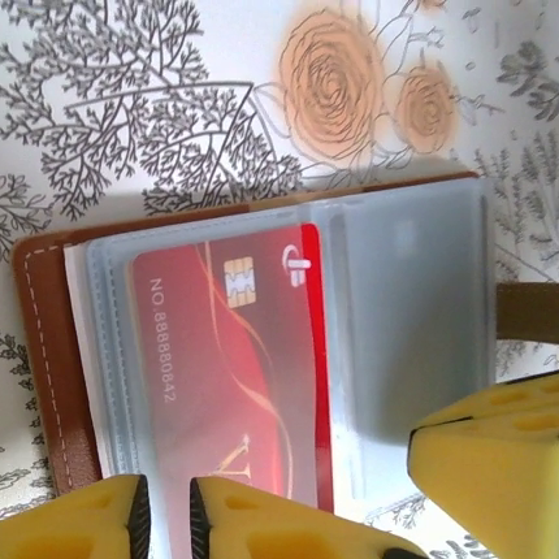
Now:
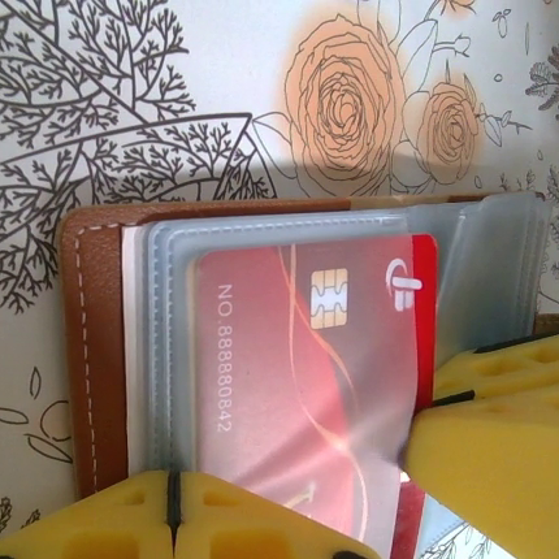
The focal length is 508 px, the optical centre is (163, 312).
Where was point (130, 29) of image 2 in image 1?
[159, 14]
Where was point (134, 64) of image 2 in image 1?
[162, 41]
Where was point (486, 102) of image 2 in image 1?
[459, 86]
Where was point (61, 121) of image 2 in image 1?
[108, 80]
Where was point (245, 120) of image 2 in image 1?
[247, 87]
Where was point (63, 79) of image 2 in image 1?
[109, 50]
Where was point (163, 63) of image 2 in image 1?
[183, 40]
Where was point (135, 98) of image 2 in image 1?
[162, 66]
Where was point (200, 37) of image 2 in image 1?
[213, 22]
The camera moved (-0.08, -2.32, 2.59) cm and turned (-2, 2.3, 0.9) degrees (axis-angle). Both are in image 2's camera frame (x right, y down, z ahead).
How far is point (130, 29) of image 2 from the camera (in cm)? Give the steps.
Match in image 1: (159, 14)
Lens distortion: small
Corrected for the turn = (159, 14) rotated by (2, -2.3, -0.9) degrees = (133, -10)
Disparity in y = -10 − 29 = -39 px
Pixels from centre = -10 − 312 = -322 px
Depth = (focal length × move down − pixels from centre × move ahead) ÷ disparity = (508 × (-2.32) − (-322) × 2.59) ÷ (-39) = (-1178.56 − (-833.98)) ÷ (-39) = -344.58 ÷ (-39) = 8.8 cm
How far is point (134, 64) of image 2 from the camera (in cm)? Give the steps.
Match in image 1: (162, 41)
Lens distortion: small
Corrected for the turn = (162, 41) rotated by (2, -2.3, -0.9) degrees = (137, 18)
Disparity in y = 18 − 64 = -46 px
Pixels from centre = 18 − 312 = -294 px
Depth = (focal length × move down − pixels from centre × move ahead) ÷ disparity = (508 × (-2.32) − (-294) × 2.59) ÷ (-46) = (-1178.56 − (-761.46)) ÷ (-46) = -417.1 ÷ (-46) = 9.1 cm
